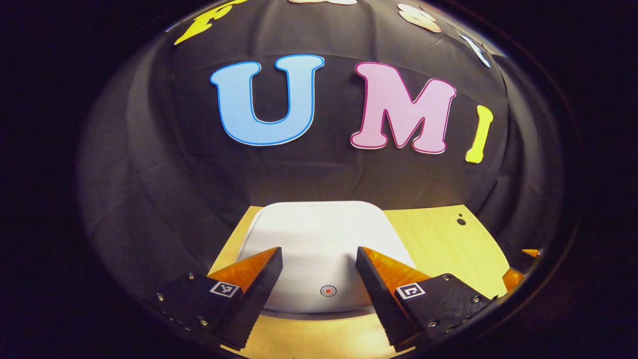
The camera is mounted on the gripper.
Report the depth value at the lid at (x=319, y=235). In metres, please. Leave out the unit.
0.215
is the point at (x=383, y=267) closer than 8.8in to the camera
Yes
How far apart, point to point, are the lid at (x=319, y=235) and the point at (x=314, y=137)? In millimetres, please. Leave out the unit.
334
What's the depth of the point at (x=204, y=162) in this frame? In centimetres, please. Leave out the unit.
49.3
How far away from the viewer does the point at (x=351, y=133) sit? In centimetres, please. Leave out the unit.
45.2
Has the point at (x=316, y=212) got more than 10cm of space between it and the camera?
Yes
